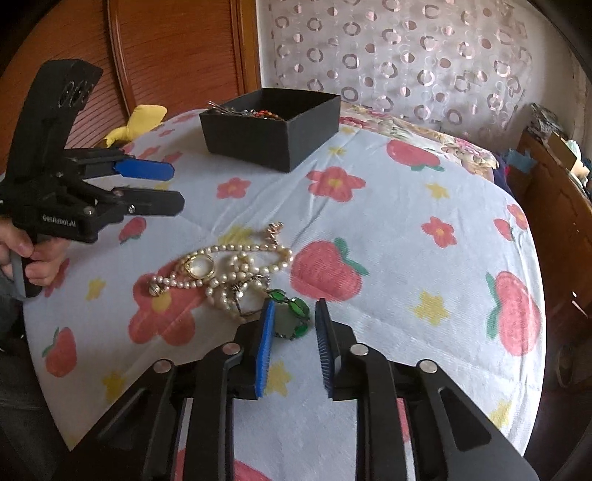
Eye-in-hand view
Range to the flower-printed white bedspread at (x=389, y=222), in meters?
0.176 meters

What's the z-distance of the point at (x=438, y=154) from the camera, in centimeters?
80.7 centimeters

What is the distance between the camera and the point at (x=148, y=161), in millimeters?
171 millimeters

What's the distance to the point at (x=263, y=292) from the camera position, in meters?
0.139 meters

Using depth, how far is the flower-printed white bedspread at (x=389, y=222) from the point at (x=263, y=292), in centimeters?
11.5 centimeters

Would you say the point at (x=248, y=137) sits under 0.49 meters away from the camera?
yes

